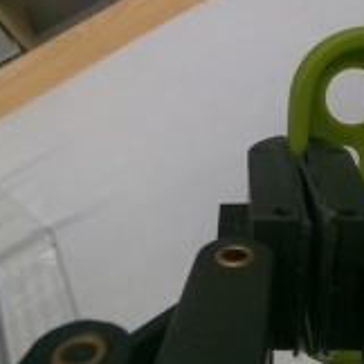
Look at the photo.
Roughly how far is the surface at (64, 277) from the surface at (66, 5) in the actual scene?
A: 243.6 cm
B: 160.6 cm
B
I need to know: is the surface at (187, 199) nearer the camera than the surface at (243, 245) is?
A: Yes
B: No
B
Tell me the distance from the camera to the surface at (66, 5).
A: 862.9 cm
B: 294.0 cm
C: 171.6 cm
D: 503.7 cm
C
